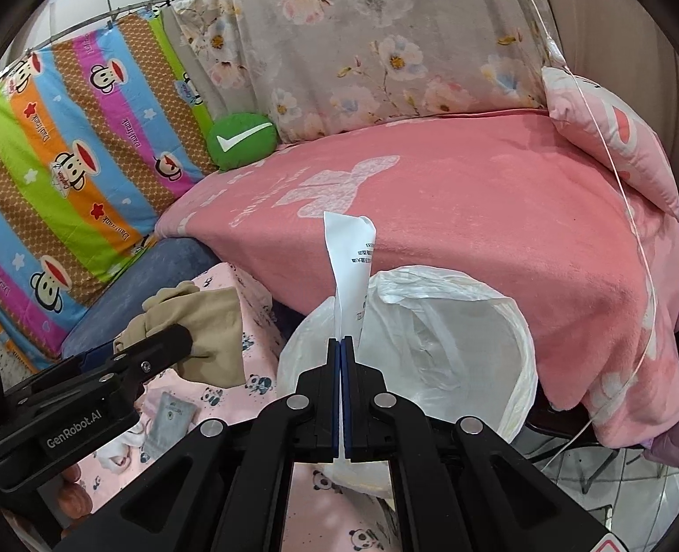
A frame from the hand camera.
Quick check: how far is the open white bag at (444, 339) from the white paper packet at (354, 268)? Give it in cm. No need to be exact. Around 24 centimeters, point to point.
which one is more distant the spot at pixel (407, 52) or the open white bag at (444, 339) The spot at pixel (407, 52), I'd say.
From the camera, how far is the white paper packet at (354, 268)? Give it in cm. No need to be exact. Approximately 15 centimeters.
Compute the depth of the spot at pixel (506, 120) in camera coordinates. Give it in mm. Maybe 570 millimeters.
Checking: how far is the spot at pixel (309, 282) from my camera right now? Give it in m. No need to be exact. About 0.52 meters from the camera.
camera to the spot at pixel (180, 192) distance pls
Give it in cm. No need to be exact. The spot at pixel (180, 192) sits about 106 centimeters away.
